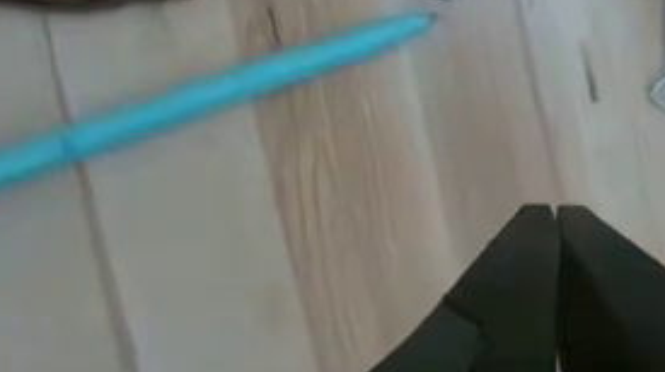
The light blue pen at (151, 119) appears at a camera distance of 208 mm.
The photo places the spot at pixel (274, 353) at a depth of 226 mm.
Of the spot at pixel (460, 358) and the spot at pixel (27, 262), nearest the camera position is the spot at pixel (460, 358).
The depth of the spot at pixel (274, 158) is 217 mm.
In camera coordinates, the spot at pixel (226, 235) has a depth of 220 mm.
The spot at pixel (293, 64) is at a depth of 208 mm.
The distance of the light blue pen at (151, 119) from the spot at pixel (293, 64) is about 38 mm.
